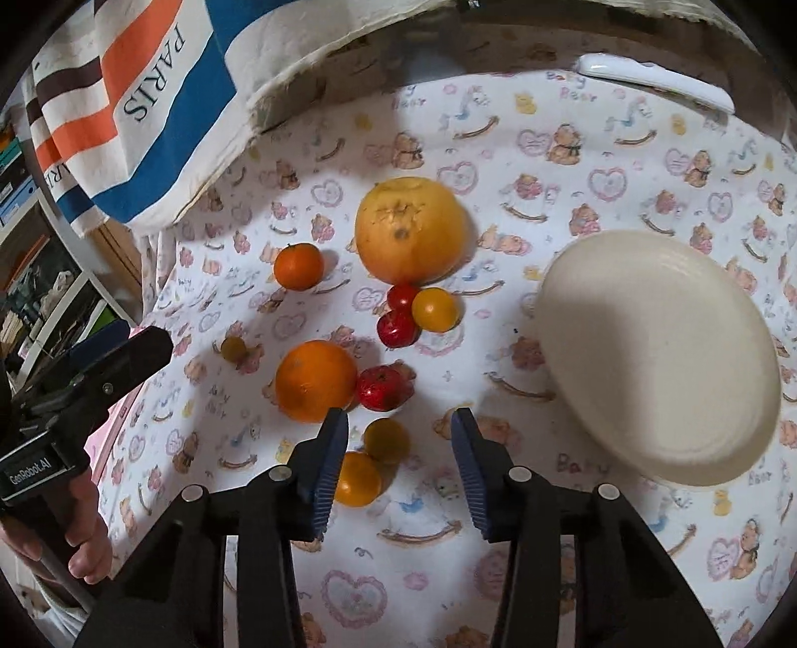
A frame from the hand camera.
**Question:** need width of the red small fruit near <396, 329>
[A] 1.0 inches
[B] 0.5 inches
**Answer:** A

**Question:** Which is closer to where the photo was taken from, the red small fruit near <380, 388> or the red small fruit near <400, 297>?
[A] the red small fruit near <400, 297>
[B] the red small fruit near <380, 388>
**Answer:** B

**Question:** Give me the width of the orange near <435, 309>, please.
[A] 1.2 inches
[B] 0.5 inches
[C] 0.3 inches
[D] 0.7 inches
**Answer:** A

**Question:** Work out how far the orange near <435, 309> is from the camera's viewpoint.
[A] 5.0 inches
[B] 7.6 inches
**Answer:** B

